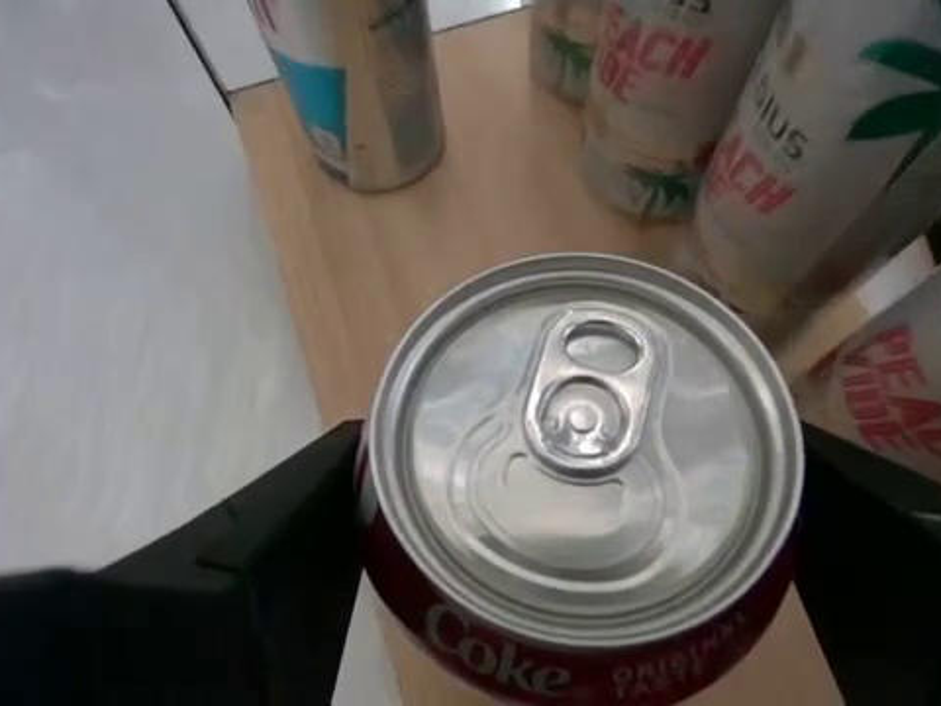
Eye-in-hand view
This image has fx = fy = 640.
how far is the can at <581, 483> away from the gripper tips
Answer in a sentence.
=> I'd put it at 30mm.
